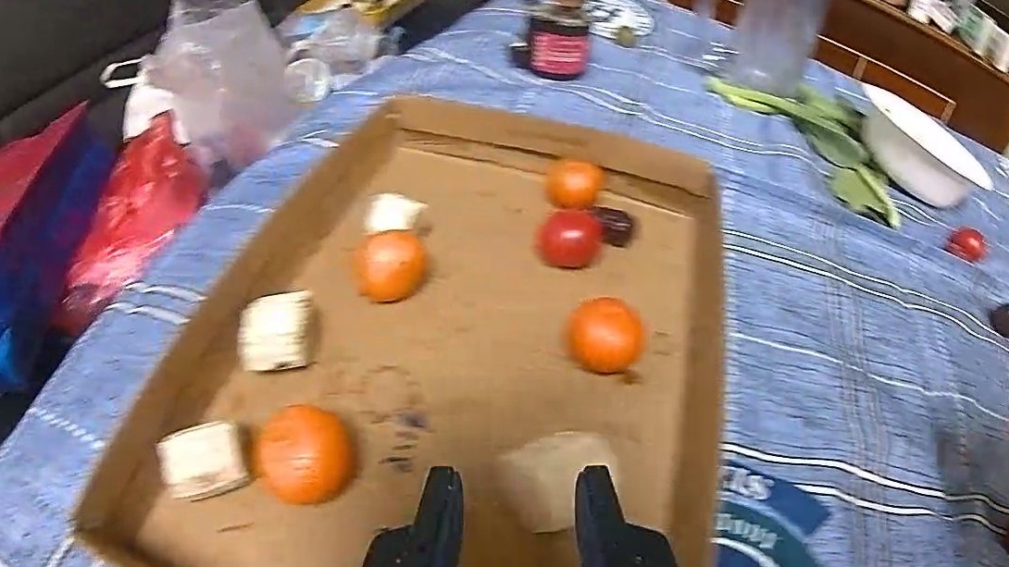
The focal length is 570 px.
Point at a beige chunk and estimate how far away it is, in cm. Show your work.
Location: (540, 473)
Edges: (509, 504), (613, 454)
Apparent span = sqrt((613 - 509)^2 + (504 - 454)^2) = 115 px
Actual span ≈ 4.0 cm
Depth = focal length * actual span / apparent span = 570 * 4.0 / 115 = 19.8 cm
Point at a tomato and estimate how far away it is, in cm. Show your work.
Location: (570, 235)
Edges: (539, 231), (600, 246)
Apparent span = sqrt((600 - 539)^2 + (246 - 231)^2) = 63 px
Actual span ≈ 3.1 cm
Depth = focal length * actual span / apparent span = 570 * 3.1 / 63 = 28.0 cm
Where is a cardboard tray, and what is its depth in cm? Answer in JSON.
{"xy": [463, 373], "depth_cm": 24.1}
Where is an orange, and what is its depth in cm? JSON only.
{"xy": [303, 452], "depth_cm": 18.0}
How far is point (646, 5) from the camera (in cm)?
59.5
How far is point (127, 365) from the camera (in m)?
0.210
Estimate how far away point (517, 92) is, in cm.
40.4
